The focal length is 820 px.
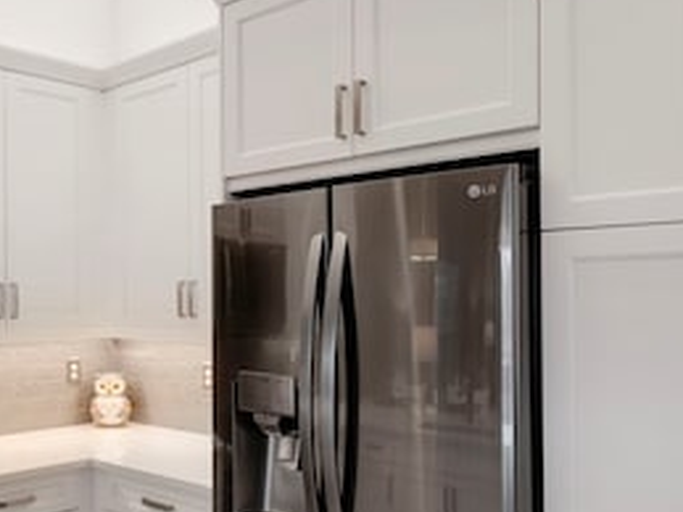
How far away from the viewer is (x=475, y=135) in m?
2.01

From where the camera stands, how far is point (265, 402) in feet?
7.23

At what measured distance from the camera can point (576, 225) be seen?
1891 mm

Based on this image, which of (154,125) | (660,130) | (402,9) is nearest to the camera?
(660,130)

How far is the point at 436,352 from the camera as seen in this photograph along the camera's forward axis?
75.6 inches

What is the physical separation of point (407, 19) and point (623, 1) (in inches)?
18.9

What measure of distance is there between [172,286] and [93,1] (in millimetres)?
1571

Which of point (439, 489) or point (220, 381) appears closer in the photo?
point (439, 489)

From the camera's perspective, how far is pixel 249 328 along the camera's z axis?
2.26 m

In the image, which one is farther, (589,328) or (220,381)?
(220,381)

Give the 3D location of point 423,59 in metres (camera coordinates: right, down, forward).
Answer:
(0.18, -0.47, 2.09)

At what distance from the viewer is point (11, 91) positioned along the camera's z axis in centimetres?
303

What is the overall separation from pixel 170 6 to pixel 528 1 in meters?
2.12

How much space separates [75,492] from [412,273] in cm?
164

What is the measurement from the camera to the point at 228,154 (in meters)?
2.46

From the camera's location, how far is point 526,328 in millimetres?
1878

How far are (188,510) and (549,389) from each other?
1.27 metres

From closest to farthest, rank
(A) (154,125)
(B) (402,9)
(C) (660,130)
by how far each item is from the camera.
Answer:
(C) (660,130), (B) (402,9), (A) (154,125)

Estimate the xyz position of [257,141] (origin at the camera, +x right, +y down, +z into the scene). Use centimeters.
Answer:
(-25, -33, 240)

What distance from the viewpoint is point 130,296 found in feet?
10.7

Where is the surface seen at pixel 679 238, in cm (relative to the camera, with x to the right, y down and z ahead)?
(62, -3, 177)

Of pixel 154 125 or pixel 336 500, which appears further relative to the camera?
pixel 154 125

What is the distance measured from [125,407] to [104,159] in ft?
3.71
